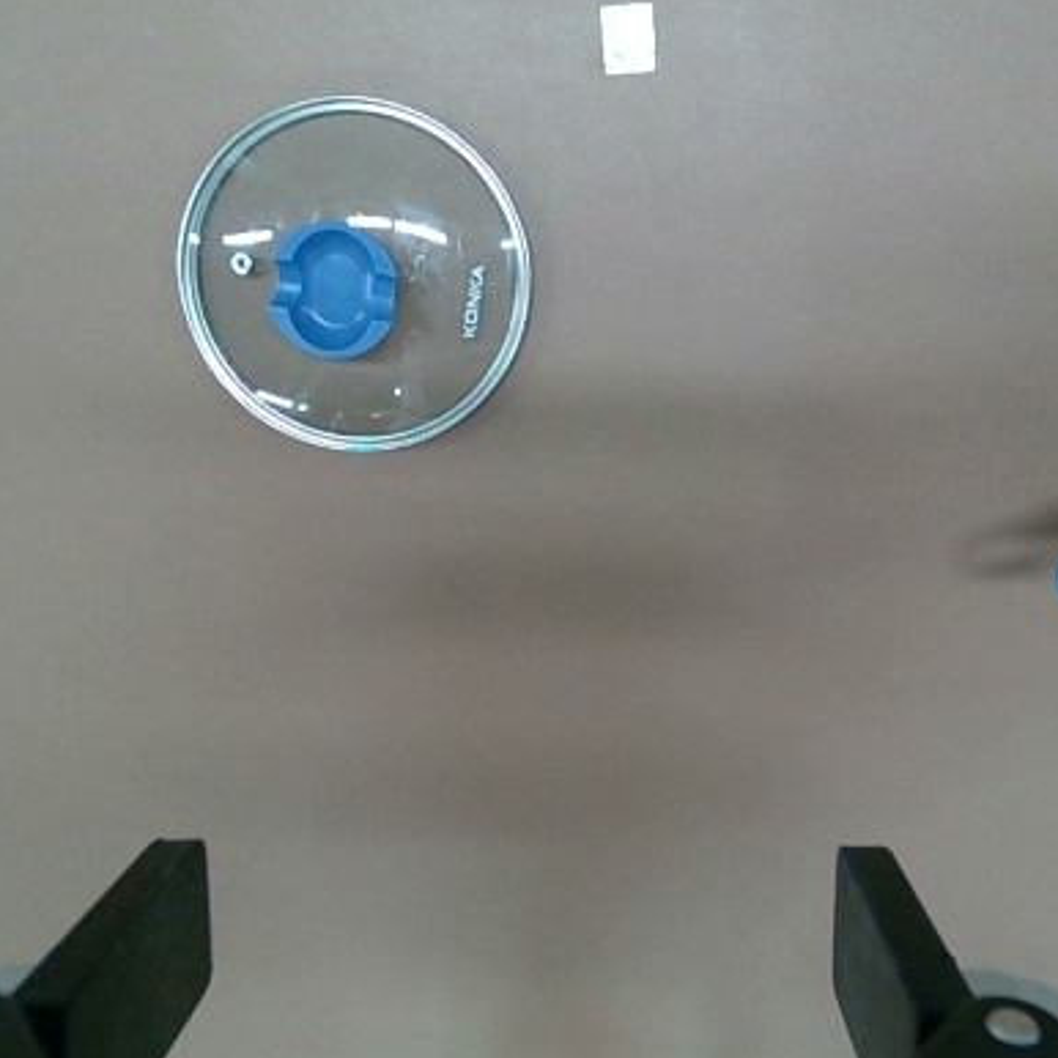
Q: Checking: how far is the blue knob at (333, 308) from my camera right now in centimetres?
A: approx. 48.2 centimetres
Q: Give me the width of the blue knob at (333, 308), please. Use centimetres.
A: approx. 5.4 centimetres
